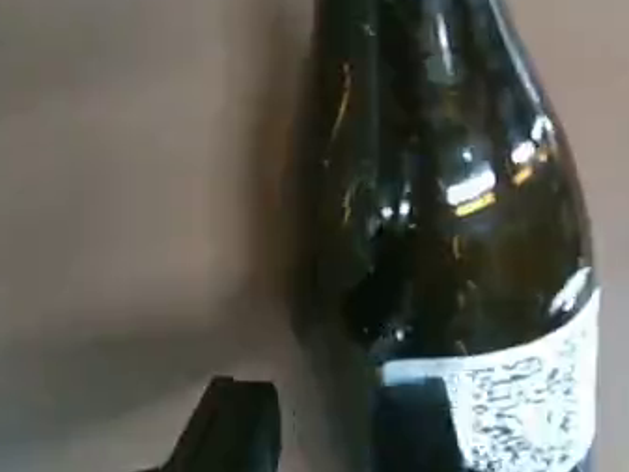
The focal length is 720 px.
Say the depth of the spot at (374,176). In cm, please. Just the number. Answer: 16.0
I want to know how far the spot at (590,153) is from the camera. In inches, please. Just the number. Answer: 11.5
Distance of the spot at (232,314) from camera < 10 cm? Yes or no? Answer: No
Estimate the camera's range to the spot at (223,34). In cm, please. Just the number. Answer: 19.2
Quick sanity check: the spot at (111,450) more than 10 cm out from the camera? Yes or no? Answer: Yes
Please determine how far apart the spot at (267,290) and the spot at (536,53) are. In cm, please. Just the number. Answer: 12.9
